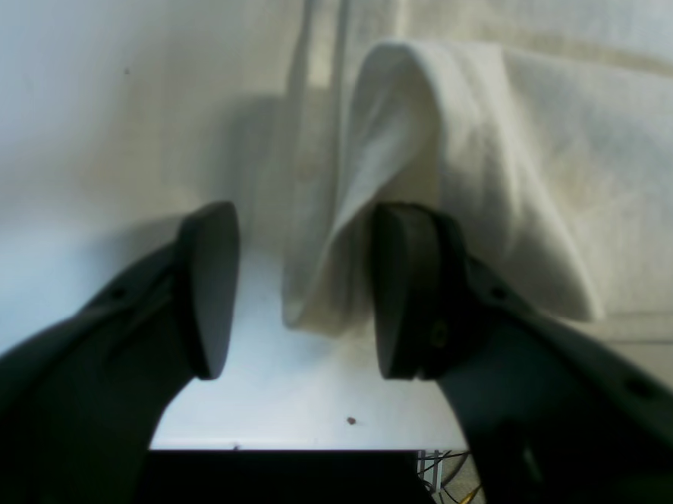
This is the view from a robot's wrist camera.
does the spot at pixel <338, 197> sit further than 9 in away from the lens Answer: no
Estimate the distance from the camera to the spot at pixel <609, 93>. Give it in inches. Answer: 4.9 in
Compute the depth of the spot at pixel <177, 184> in camera coordinates. Give it in inches. Answer: 4.9 in
distance from camera to the spot at pixel <276, 215> (inches)? Answer: 4.7 in
Need depth of the spot at pixel <604, 23> from the camera. Give it in inches. Answer: 5.3 in
Tell me the distance between the spot at pixel <609, 93> and the spot at pixel <278, 302>. Give it in inches. Answer: 4.6 in
Range to the spot at pixel <147, 226> (inches)? Answer: 4.9 in
